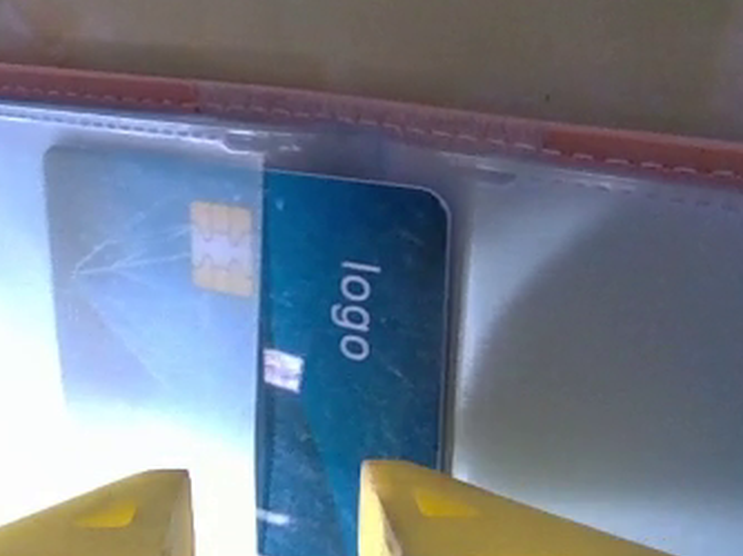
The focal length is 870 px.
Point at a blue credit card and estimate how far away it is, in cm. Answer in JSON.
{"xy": [354, 250], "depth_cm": 9.4}
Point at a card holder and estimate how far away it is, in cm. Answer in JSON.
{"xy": [706, 339], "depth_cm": 8.5}
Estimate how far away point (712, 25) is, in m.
0.08
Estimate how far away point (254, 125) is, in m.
0.10
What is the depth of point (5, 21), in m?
0.13
